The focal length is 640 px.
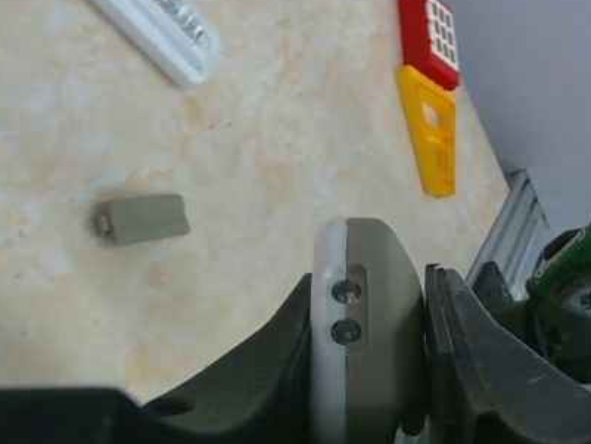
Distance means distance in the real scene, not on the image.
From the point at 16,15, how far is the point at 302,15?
248mm

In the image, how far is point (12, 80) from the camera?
326 mm

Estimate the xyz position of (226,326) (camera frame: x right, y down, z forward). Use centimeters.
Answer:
(-4.0, 6.2, 39.2)

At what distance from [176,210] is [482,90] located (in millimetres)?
556

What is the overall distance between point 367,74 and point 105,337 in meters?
0.356

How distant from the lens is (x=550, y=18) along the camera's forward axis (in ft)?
2.369

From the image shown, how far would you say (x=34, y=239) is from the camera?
0.317 meters

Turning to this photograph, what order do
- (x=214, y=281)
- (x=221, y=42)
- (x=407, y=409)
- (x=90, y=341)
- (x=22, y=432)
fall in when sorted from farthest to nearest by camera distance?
1. (x=221, y=42)
2. (x=214, y=281)
3. (x=90, y=341)
4. (x=407, y=409)
5. (x=22, y=432)

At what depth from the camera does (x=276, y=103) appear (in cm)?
47.5

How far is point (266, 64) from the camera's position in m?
0.475

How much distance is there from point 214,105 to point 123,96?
69mm

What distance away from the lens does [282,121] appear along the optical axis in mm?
474

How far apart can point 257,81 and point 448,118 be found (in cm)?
27.8

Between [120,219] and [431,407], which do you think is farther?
[120,219]

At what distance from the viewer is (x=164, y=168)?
15.13 inches

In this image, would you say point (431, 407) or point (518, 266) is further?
point (518, 266)

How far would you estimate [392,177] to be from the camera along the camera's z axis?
1.897ft

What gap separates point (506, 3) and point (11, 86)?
0.605 metres

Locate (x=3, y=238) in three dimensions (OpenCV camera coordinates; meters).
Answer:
(-0.130, 0.007, 0.307)

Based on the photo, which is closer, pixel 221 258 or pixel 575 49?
pixel 221 258

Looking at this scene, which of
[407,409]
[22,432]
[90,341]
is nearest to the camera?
[22,432]

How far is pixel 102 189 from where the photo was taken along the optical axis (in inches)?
13.78

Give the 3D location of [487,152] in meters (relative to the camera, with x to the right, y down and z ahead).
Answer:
(0.237, -0.086, 0.763)
